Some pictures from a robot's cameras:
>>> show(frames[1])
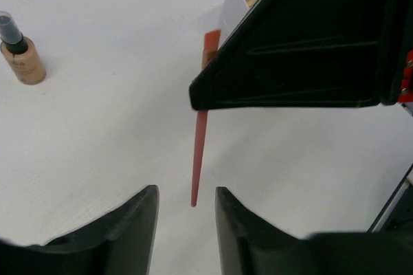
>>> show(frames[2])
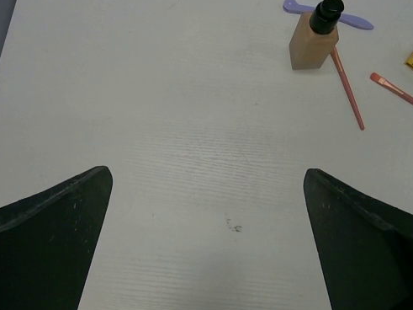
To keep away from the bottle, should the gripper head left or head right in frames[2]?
left
